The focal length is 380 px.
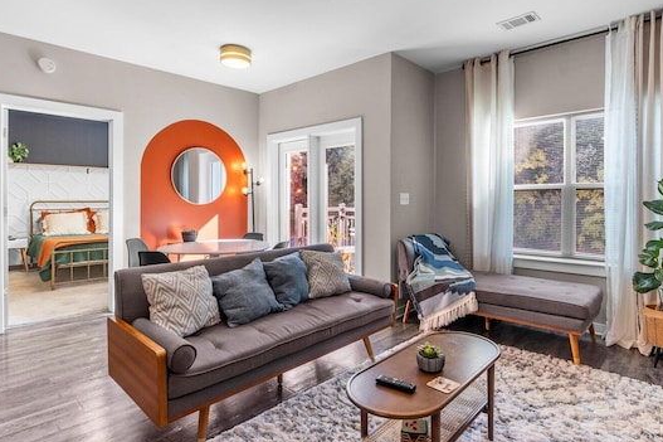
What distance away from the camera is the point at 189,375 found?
187 centimetres

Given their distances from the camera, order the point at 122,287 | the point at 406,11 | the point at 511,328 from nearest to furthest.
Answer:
the point at 122,287 → the point at 406,11 → the point at 511,328

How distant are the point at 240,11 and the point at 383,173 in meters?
1.98

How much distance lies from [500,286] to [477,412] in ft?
5.52

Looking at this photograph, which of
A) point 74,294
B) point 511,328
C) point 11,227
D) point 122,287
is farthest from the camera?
point 11,227

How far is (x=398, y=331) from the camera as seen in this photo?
3.68m

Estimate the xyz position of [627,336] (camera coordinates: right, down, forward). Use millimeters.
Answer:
(2536, 990, 3106)

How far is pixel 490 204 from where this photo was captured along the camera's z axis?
3965mm

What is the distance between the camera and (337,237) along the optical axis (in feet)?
16.5

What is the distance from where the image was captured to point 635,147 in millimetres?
3045

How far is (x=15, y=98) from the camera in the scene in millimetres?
3790

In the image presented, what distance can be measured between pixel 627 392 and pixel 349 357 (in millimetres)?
1918

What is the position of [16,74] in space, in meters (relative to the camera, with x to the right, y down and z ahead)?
(-3.01, -1.41, 3.81)

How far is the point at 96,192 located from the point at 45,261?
215 cm

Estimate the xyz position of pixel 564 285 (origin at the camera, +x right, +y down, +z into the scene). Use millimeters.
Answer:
(2142, 587, 3356)

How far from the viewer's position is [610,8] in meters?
2.90

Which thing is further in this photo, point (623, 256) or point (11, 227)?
point (11, 227)

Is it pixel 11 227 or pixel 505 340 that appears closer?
pixel 505 340

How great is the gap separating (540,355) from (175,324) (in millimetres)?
2721

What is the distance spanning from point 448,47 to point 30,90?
13.7 feet

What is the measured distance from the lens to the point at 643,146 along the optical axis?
3.01 m

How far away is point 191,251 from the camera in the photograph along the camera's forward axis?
3.77 meters

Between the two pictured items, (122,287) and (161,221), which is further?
(161,221)
